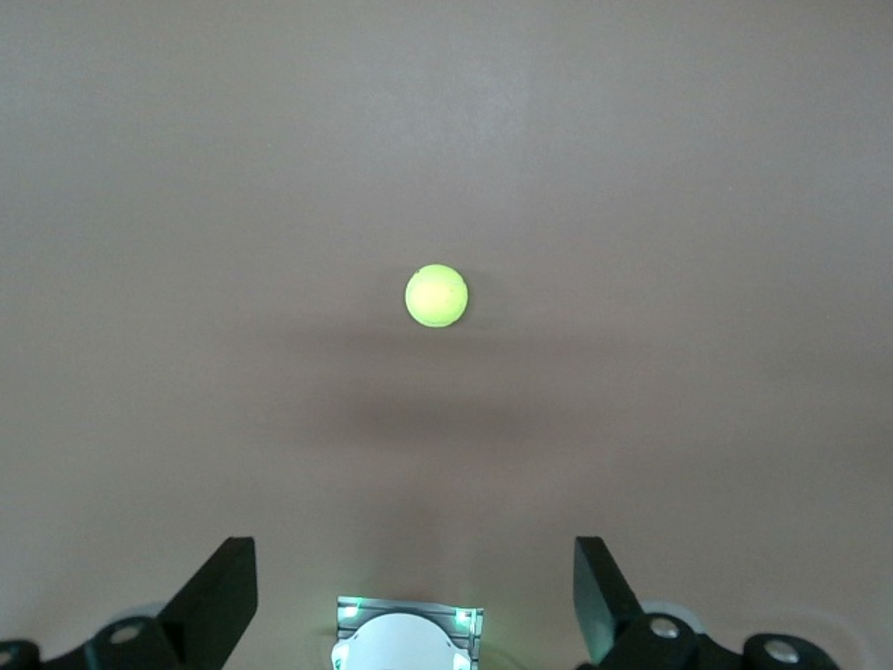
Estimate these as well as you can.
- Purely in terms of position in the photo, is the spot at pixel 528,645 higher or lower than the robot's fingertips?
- lower
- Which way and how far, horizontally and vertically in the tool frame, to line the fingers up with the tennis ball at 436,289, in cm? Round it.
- left by 1 cm, then up by 8 cm
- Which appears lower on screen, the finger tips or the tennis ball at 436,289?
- the finger tips
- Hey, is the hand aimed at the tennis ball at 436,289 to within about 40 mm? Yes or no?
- no
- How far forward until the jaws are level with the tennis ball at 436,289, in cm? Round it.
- 40 cm
